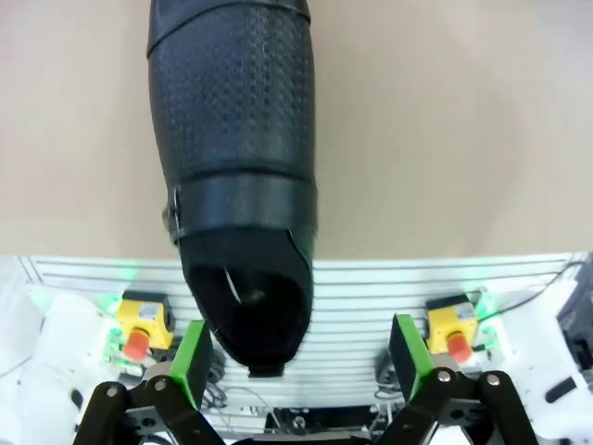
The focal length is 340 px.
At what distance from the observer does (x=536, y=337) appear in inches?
17.10

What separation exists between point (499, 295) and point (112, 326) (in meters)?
0.68

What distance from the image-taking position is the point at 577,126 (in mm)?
188

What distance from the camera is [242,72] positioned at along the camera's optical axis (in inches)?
5.19

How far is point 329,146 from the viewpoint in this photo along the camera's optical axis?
209 mm

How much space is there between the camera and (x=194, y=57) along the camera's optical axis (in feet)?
0.43

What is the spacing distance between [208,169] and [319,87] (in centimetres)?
9.0

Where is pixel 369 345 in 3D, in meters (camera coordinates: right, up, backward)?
(0.135, -0.214, -0.589)

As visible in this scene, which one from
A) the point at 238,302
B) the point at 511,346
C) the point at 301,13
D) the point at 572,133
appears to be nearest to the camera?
the point at 301,13

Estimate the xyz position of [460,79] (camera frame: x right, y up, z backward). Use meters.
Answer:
(0.102, 0.093, -0.177)

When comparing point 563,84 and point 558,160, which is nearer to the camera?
point 563,84

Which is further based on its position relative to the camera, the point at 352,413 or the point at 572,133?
the point at 352,413

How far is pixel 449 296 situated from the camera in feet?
1.65

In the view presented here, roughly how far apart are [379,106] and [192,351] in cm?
16.8

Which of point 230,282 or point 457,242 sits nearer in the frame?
point 230,282

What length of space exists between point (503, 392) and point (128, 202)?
0.836 feet

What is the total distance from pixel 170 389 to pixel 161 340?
444mm

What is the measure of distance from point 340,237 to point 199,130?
14.9 centimetres

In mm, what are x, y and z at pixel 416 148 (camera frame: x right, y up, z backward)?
(79, 53, -209)

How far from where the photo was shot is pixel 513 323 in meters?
0.47

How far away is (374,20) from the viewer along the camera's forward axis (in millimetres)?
159

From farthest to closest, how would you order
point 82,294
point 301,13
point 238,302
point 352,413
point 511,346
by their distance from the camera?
point 352,413, point 82,294, point 511,346, point 238,302, point 301,13

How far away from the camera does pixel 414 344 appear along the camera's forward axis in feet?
0.37
